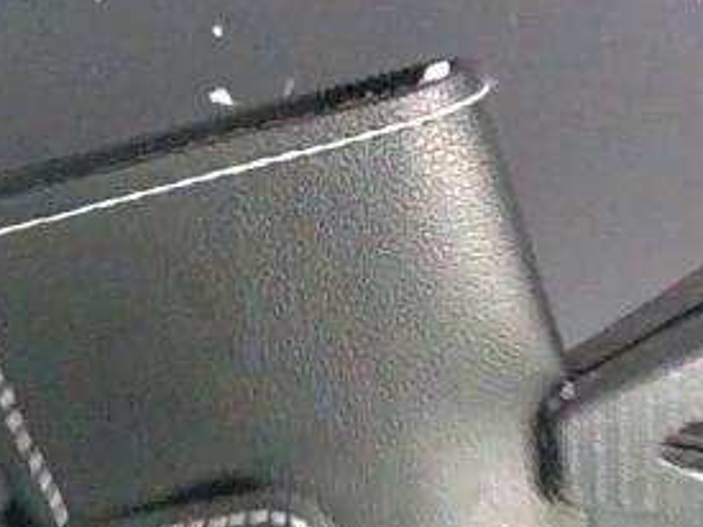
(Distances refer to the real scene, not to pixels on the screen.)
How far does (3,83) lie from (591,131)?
201 mm

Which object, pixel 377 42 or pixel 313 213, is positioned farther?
pixel 377 42

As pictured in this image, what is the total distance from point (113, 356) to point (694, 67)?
1.111 feet

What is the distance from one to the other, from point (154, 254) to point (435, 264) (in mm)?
33

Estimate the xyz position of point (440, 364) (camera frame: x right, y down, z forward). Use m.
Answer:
(0.011, 0.013, 0.126)

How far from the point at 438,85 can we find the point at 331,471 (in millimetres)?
49

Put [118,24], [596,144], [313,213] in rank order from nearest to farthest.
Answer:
[313,213]
[118,24]
[596,144]

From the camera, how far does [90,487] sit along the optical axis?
120 millimetres

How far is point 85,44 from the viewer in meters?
0.242

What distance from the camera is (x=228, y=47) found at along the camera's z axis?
10.49 inches

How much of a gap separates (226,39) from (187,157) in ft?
0.515

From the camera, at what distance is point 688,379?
129 millimetres

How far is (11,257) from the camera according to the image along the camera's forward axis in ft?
0.379

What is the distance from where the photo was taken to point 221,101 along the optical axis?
26.1 centimetres

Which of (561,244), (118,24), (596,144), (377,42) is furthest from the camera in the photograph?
(596,144)

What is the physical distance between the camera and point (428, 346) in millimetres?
125

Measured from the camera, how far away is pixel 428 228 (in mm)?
122

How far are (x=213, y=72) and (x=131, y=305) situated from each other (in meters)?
0.153

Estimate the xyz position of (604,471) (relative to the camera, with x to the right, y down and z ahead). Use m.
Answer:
(0.034, 0.028, 0.132)

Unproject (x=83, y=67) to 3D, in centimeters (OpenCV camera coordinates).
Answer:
(-6.1, -4.4, 24.0)

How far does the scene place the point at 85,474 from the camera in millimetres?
120
